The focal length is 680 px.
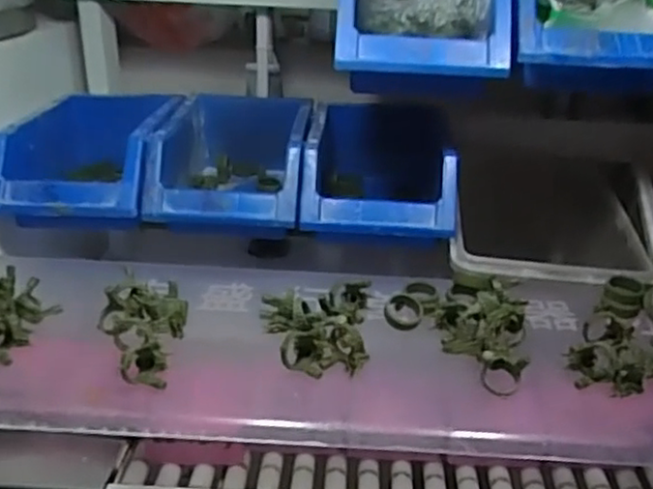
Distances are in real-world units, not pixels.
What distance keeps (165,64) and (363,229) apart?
1.274ft

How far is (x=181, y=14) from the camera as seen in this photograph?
0.702 m

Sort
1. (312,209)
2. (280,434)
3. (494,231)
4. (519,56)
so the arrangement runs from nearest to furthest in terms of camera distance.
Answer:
(280,434)
(519,56)
(312,209)
(494,231)

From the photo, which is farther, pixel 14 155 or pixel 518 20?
pixel 14 155

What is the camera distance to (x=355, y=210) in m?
0.529

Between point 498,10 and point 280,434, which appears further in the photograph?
point 498,10

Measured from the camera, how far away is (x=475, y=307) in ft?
1.425

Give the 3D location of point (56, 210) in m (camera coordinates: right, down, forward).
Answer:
(-0.209, -0.027, 0.531)

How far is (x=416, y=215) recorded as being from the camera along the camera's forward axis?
0.521 metres

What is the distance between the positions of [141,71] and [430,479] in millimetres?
553

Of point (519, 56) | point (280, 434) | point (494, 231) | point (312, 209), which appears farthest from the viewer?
point (494, 231)

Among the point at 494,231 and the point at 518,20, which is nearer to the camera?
the point at 518,20

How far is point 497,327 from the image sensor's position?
0.424 m

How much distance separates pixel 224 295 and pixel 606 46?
316 millimetres

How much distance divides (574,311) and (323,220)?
19.7 cm

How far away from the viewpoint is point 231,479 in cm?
47.5

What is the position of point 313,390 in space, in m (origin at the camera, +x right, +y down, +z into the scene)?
(-0.009, 0.107, 0.493)

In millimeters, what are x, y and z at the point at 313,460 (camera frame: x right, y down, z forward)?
(-9, 157, 491)

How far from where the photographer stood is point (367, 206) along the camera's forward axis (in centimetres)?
52.9

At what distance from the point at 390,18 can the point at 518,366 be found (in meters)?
0.257

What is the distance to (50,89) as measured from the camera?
2.117 ft

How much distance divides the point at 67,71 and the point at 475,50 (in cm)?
41.3

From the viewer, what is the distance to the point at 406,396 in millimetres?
487
